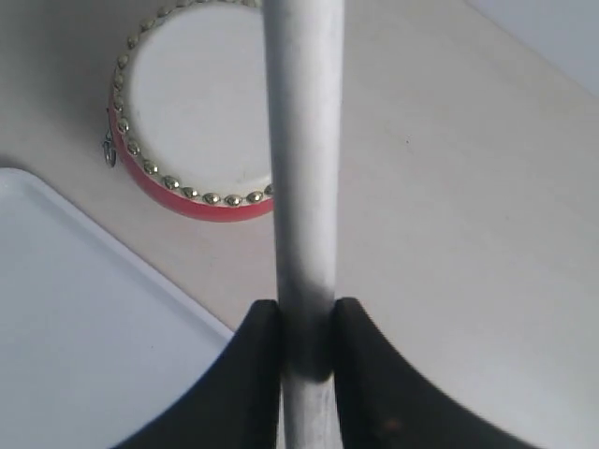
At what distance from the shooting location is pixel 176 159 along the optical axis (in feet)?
0.833

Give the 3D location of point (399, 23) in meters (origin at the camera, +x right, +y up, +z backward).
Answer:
(0.088, 0.158, -0.403)

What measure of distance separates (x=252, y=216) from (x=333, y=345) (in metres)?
0.192

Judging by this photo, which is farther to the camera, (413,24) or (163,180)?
(413,24)

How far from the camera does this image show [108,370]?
1.085 ft

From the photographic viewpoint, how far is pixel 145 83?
254mm

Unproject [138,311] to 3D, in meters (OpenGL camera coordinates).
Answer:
(-0.116, -0.078, -0.339)

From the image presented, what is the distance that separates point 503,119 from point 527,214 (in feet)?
0.288

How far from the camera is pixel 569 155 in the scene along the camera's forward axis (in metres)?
0.426

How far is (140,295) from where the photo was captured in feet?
1.115

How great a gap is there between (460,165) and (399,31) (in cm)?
12.8

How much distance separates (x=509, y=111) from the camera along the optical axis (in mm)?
417

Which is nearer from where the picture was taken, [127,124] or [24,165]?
[127,124]

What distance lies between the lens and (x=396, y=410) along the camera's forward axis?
70 millimetres

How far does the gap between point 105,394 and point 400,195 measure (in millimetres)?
271

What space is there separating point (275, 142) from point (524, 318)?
38.9 cm

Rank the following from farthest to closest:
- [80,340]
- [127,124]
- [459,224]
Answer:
[459,224], [80,340], [127,124]

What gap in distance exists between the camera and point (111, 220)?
0.342 m

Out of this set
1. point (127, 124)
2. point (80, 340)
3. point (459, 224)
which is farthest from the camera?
point (459, 224)

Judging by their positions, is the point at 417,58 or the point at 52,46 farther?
the point at 417,58

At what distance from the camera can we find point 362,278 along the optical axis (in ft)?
1.235

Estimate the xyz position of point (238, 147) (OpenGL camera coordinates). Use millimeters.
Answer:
(-34, 33, -260)

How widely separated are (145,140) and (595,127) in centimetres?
40.5
